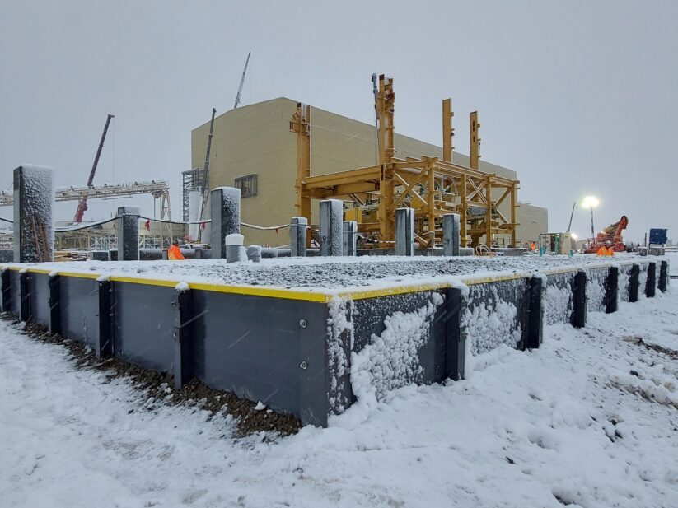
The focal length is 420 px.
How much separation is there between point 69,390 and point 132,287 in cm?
89

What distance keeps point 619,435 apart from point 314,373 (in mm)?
1970

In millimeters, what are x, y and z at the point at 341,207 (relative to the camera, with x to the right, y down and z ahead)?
(73, -1122, 9904)

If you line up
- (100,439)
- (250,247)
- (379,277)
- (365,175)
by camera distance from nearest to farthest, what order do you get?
(100,439), (379,277), (250,247), (365,175)

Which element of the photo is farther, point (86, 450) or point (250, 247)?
point (250, 247)

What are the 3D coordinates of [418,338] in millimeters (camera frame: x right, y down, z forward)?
(519, 547, 2661)

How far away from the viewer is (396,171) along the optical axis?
15.3m

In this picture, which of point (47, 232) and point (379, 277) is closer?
point (379, 277)

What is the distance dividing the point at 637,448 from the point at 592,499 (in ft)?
2.53

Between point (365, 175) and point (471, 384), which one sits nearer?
point (471, 384)

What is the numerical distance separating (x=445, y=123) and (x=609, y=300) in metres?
15.5

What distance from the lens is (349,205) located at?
2121cm

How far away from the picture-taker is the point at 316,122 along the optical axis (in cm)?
3165

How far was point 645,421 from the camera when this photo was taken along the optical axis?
8.90ft

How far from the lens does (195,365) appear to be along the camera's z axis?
2974mm

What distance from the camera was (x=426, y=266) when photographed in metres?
4.64

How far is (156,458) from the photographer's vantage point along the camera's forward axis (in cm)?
222

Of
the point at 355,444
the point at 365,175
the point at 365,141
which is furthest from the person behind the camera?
the point at 365,141

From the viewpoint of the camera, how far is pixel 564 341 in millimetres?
4202

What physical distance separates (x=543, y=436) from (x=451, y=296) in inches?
39.7

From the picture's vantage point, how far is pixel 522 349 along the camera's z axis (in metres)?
3.80

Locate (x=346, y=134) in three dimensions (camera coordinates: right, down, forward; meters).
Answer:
(0.65, -9.76, 33.92)

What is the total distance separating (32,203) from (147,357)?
18.2 ft
